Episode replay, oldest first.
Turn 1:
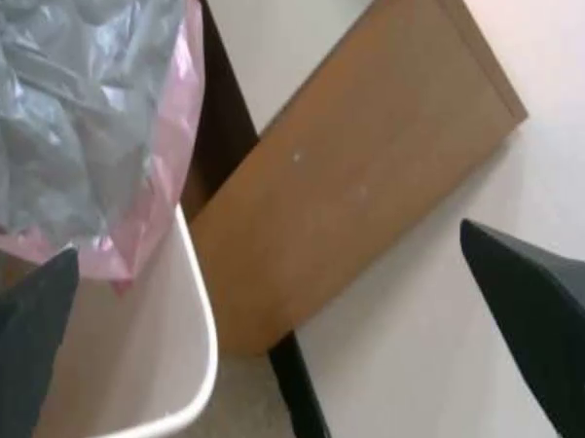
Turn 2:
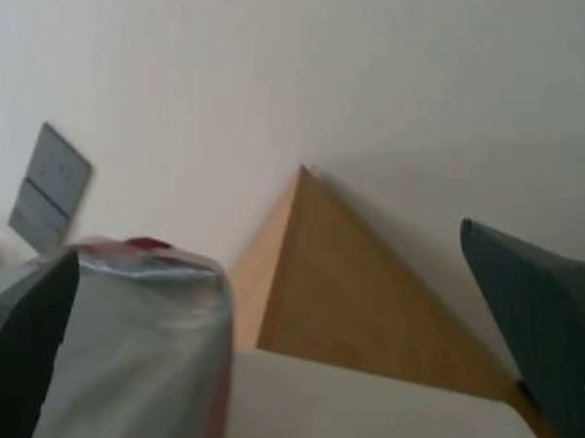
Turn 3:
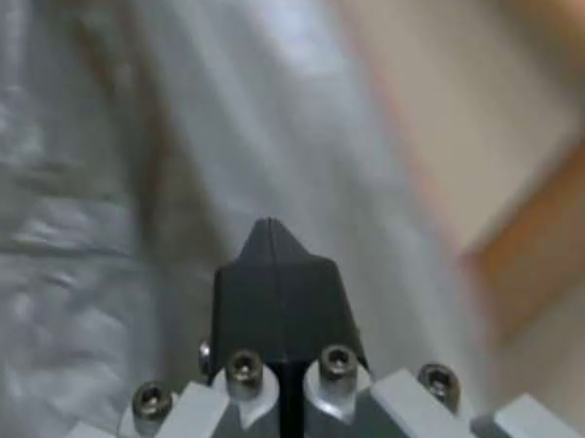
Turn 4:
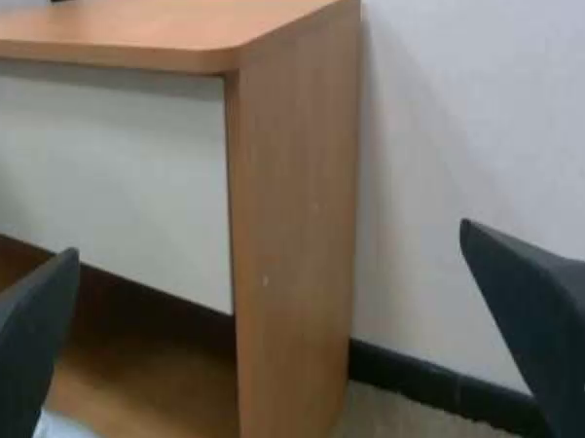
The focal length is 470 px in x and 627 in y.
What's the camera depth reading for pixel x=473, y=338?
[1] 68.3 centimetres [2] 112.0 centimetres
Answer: 1
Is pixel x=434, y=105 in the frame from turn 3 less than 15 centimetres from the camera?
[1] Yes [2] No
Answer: 2
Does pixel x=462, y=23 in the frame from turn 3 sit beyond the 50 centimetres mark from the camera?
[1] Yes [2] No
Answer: 2
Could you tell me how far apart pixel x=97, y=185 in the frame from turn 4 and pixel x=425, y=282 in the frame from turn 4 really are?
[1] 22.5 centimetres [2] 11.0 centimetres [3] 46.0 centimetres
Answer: 3
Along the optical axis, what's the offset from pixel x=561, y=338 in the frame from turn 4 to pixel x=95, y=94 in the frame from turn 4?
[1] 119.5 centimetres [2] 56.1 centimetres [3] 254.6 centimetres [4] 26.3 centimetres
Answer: 4
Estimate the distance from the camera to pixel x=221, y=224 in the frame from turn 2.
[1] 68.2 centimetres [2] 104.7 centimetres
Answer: 1
